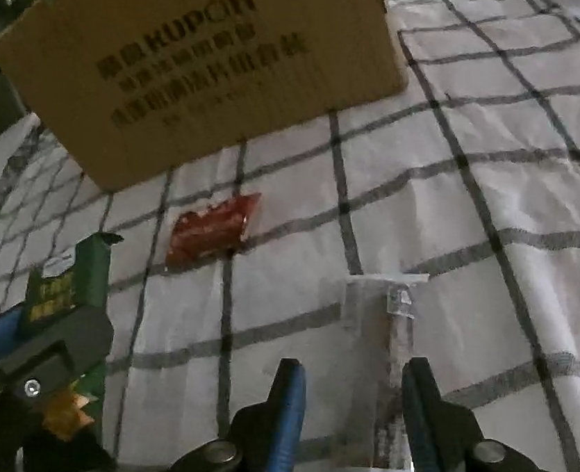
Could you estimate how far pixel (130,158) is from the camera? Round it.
That's 28 centimeters.

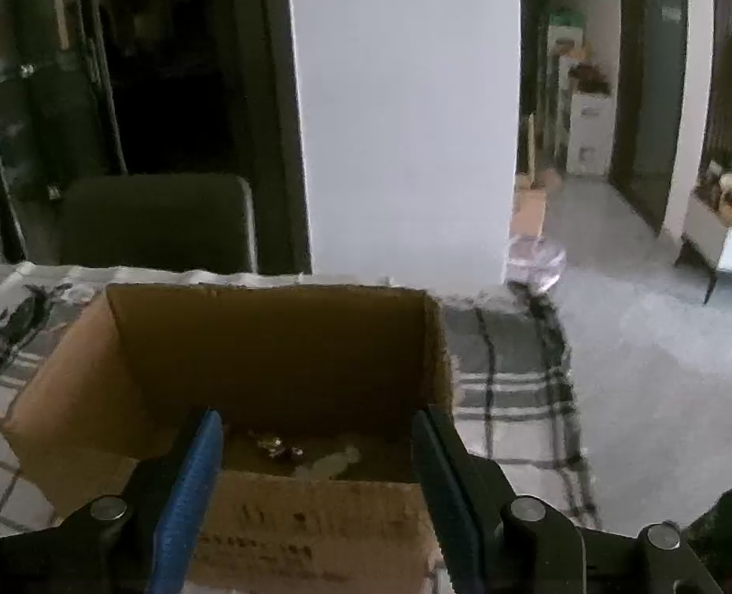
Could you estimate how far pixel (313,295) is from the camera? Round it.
That's 31 centimeters.

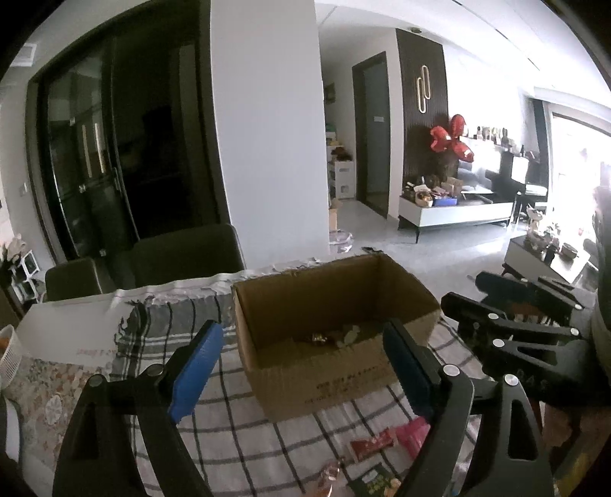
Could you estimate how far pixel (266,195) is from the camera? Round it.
That's 129 centimeters.

